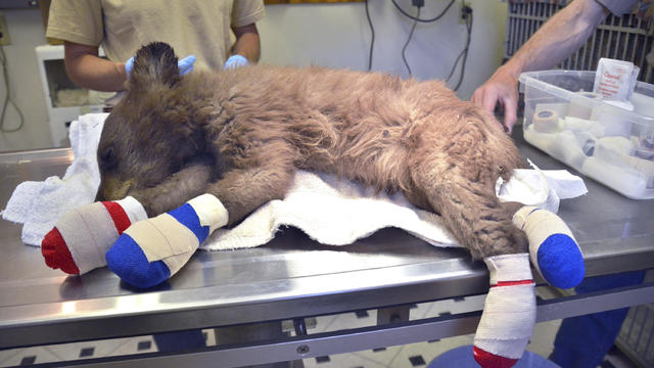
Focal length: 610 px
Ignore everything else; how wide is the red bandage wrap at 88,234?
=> 8.1 cm
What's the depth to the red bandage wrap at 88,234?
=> 78.0 cm
